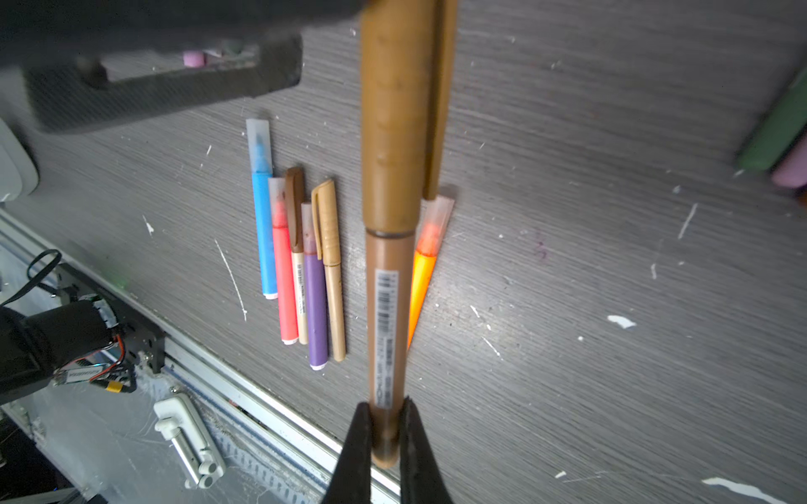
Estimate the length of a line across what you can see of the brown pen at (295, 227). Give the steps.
Actual size ≈ 13.1 cm
Edge pixels: (294, 167), (298, 335)
Size in pixels = √((298 - 294)² + (335 - 167)²) = 168 px
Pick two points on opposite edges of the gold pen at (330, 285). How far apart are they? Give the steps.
Actual size ≈ 13.4 cm
Edge pixels: (322, 183), (336, 360)
Size in pixels = √((336 - 322)² + (360 - 183)²) = 178 px
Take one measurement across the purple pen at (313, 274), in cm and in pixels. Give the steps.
Actual size ≈ 13.0 cm
Edge pixels: (310, 203), (319, 369)
Size in pixels = √((319 - 310)² + (369 - 203)²) = 166 px
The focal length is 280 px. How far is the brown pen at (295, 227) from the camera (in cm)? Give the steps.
Distance = focal length × actual size / size in pixels = 280 × 13.1 / 168 = 21.8 cm
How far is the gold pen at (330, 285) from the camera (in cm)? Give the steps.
Distance = focal length × actual size / size in pixels = 280 × 13.4 / 178 = 21.1 cm
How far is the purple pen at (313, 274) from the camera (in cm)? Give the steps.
Distance = focal length × actual size / size in pixels = 280 × 13.0 / 166 = 21.9 cm
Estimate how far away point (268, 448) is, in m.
0.313
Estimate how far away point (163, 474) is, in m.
0.434
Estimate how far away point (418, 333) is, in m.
0.211
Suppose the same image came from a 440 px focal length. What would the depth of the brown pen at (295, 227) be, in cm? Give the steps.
Distance = focal length × actual size / size in pixels = 440 × 13.1 / 168 = 34.3 cm
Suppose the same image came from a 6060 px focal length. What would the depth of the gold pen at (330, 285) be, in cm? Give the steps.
Distance = focal length × actual size / size in pixels = 6060 × 13.4 / 178 = 456.2 cm
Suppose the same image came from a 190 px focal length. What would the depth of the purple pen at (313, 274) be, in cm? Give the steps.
Distance = focal length × actual size / size in pixels = 190 × 13.0 / 166 = 14.9 cm
